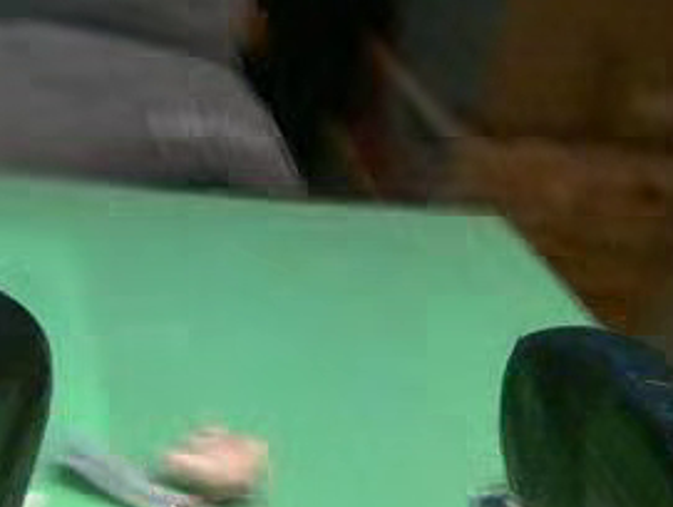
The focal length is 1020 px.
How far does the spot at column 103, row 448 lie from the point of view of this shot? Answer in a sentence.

In camera coordinates, the spot at column 103, row 448 has a depth of 17.2 in.

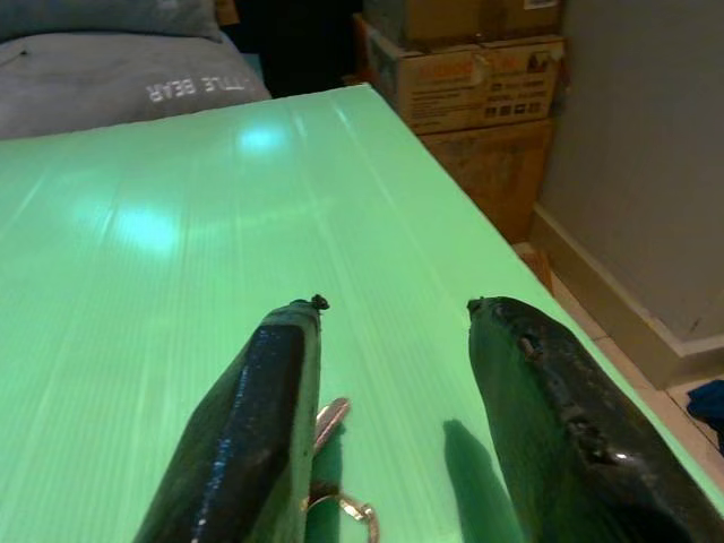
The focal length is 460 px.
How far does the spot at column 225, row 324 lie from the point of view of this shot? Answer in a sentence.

In camera coordinates, the spot at column 225, row 324 has a depth of 7.3 in.

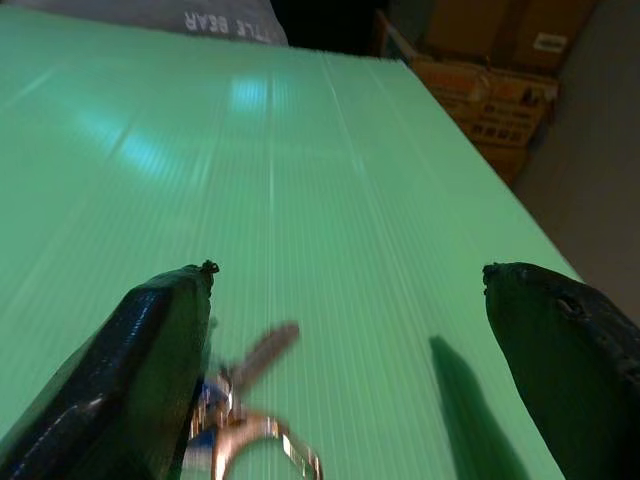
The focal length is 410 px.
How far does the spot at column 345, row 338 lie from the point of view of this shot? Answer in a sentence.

In camera coordinates, the spot at column 345, row 338 has a depth of 5.0 in.

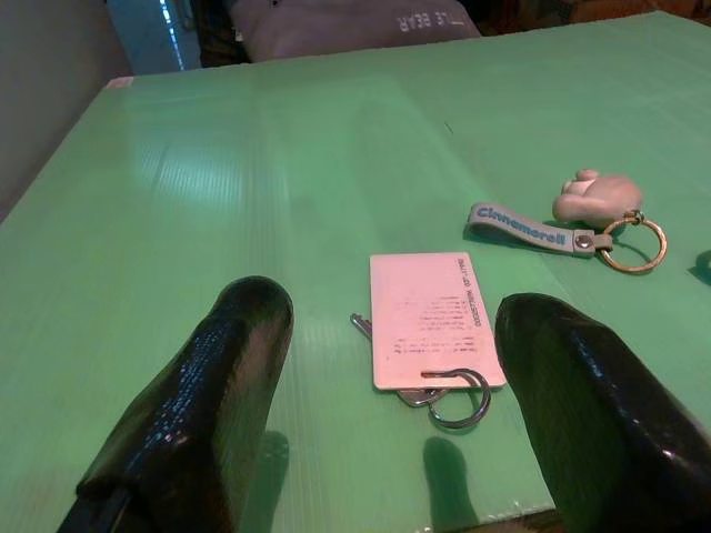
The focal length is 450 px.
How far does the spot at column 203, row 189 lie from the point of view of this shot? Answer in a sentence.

In camera coordinates, the spot at column 203, row 189 has a depth of 11.3 in.

